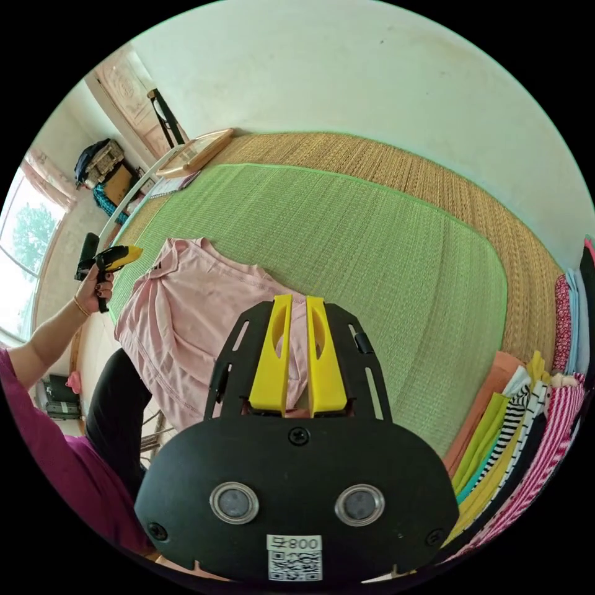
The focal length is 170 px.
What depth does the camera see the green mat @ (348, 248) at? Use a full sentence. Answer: The image puts the green mat @ (348, 248) at a depth of 0.423 meters.
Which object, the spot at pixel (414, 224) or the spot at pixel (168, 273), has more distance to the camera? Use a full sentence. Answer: Given the spot at pixel (414, 224) and the spot at pixel (168, 273), the farther one from the lens is the spot at pixel (168, 273).
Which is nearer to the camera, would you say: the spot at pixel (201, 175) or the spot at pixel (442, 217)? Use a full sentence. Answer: Comparing the spot at pixel (201, 175) with the spot at pixel (442, 217), the nearer to the camera is the spot at pixel (442, 217).
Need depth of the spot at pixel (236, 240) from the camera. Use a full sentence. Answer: Seen from the camera, the spot at pixel (236, 240) lies at a depth of 0.495 meters.
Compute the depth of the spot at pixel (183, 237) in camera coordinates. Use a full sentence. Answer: The depth of the spot at pixel (183, 237) is 0.558 meters.
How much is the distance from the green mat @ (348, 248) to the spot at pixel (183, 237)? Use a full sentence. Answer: distance from the green mat @ (348, 248) to the spot at pixel (183, 237) is roughly 0.597 meters
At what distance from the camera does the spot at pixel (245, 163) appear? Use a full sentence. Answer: From the viewpoint of this photo, the spot at pixel (245, 163) is 0.626 meters away.
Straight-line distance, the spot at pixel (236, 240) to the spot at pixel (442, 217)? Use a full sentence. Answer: The direct distance between the spot at pixel (236, 240) and the spot at pixel (442, 217) works out to 0.658 meters.
